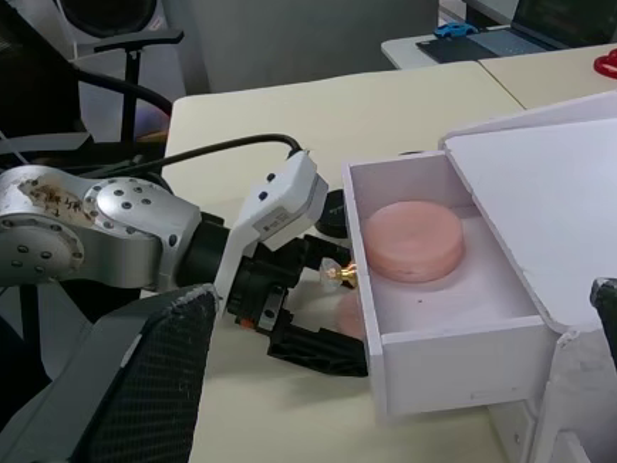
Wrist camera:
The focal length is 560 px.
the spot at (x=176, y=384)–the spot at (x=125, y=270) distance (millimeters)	264
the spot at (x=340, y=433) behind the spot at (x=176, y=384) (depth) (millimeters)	227
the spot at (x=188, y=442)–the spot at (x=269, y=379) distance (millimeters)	268
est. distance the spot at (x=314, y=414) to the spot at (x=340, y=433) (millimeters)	21
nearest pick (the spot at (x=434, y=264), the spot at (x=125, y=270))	spot at (x=434, y=264)
